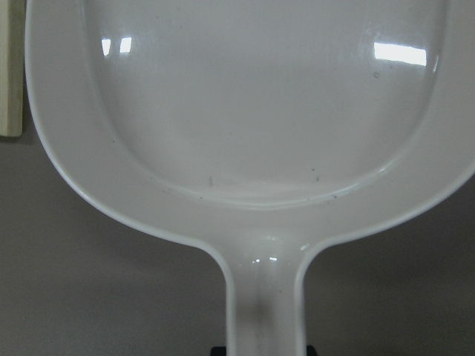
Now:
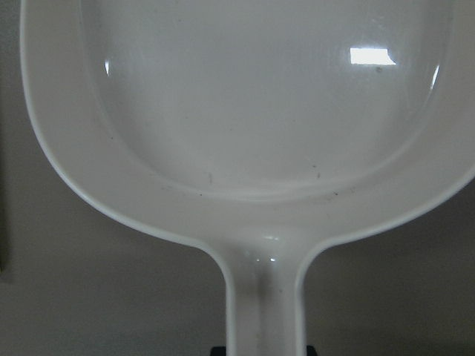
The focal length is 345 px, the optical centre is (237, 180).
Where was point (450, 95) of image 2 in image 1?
out of view
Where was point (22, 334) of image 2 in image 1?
[43, 213]
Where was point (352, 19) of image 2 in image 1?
out of view
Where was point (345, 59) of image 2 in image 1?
out of view
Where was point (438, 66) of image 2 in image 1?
out of view
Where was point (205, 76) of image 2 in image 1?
out of view
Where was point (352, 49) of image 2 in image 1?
out of view
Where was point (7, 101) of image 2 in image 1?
out of view
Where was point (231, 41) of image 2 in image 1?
out of view
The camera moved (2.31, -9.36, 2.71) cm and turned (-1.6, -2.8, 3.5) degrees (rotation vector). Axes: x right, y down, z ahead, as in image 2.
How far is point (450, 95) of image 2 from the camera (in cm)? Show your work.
In image 1: out of view, so can't triangulate
Depth by eye ≈ 17.6 cm
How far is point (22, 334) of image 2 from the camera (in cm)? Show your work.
In image 1: (43, 213)
Lens distortion: small
Without the rotation = (43, 213) rotated by (1.6, 2.8, -3.5) degrees = (67, 214)
Parallax in y = 214 - 334 = -120 px
Pixels from centre = 214 - 180 = 34 px
Depth = (focal length × move down - pixels from centre × move ahead) / parallax = (345 × (-9.36) - 34 × 2.71) / (-120) = (-3229.2 - 92.14) / (-120) = -3321.34 / (-120) = 27.7 cm
